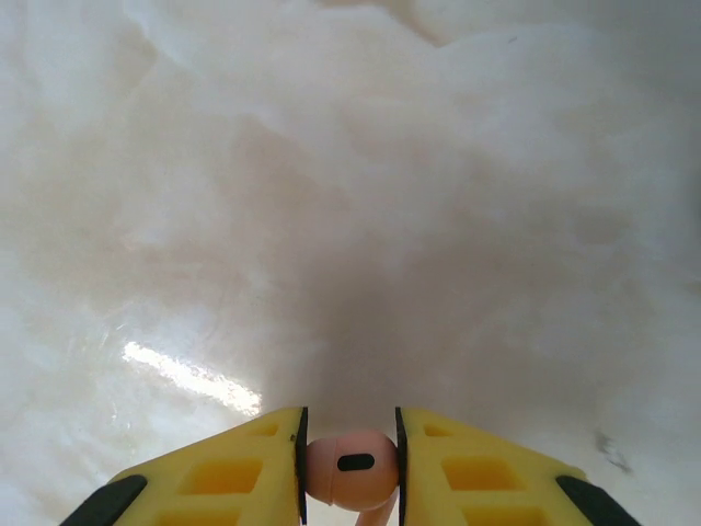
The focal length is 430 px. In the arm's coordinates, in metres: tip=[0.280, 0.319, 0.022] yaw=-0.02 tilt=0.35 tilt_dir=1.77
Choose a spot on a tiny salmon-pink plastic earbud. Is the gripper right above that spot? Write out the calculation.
Tiny salmon-pink plastic earbud: at (352, 468)
Spot straight below the gripper: (353, 430)
Gap right in the image ≈ 0.001 m
Gap up in the image ≈ -0.004 m
Image right, in the arm's axes = (cos(yaw), sin(yaw)) = (cos(-0.02), sin(-0.02)) = (1.000, -0.020)
Image up, in the arm's axes = (-sin(yaw), cos(yaw)) = (0.020, 1.000)
Move = gap right · image right + gap up · image up = 0.001 · (1.000, -0.020) + (-0.004) · (0.020, 1.000) = (0.001, -0.004) m
Target = tip + move = (0.280, 0.319) + (0.001, -0.004) = (0.281, 0.315) m
Distance to move = √(0.001² + (-0.004)²) = 0.004 m
Lined up (within 0.02 m)? 0.004 < 0.02, so yes
